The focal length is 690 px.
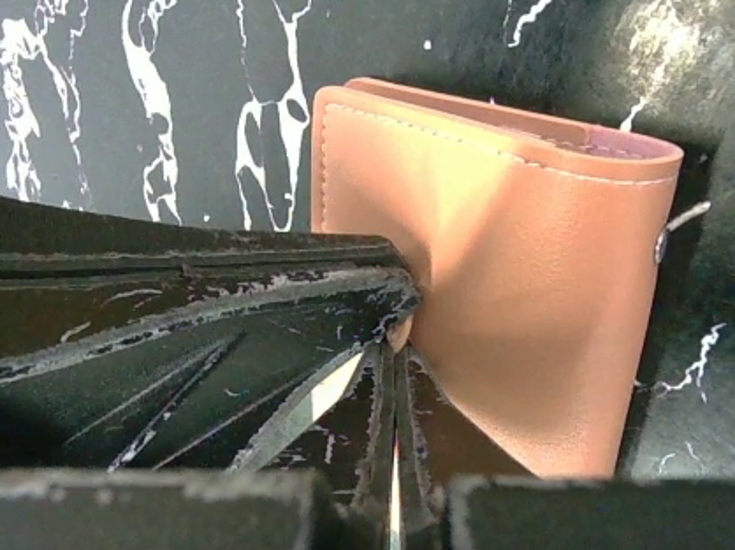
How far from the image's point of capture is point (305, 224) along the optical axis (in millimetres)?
182

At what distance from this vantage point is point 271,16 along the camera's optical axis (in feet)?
0.54

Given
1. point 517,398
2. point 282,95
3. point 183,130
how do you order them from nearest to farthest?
point 517,398 → point 282,95 → point 183,130

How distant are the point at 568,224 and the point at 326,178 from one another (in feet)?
0.19

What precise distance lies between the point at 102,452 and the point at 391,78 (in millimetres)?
94

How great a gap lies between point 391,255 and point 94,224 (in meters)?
0.05

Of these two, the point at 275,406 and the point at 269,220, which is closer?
the point at 275,406

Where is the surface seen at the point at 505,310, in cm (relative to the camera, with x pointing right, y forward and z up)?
(2.6, 12.8, -0.7)

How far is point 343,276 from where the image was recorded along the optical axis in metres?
0.13

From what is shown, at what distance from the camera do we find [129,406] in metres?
0.12

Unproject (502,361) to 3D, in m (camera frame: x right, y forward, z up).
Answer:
(0.026, 0.132, -0.017)

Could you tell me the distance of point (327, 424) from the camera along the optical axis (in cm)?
10.1

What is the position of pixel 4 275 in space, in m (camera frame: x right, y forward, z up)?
(-0.055, 0.108, 0.000)

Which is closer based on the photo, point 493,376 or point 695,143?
point 695,143

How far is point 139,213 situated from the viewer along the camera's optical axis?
0.24 m

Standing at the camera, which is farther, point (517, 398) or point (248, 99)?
point (248, 99)

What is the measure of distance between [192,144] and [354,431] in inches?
5.21

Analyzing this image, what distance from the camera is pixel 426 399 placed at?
0.11m

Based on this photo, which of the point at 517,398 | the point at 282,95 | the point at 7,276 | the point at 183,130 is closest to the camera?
the point at 7,276

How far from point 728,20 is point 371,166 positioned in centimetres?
6.9

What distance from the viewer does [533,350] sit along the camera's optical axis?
12.6cm

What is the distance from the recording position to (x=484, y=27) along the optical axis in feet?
0.42
